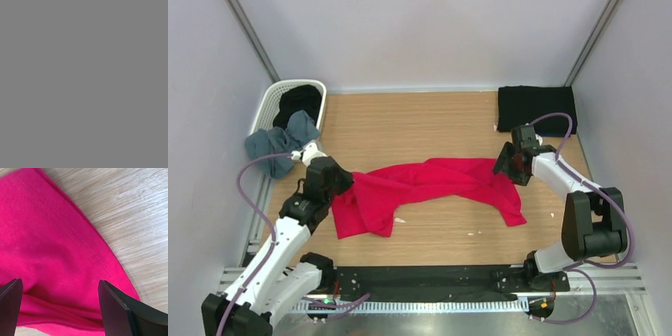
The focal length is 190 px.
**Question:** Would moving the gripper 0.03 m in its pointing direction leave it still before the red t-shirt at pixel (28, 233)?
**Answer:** Yes.

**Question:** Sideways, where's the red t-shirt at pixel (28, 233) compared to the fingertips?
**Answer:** Approximately 0.030 m to the left.

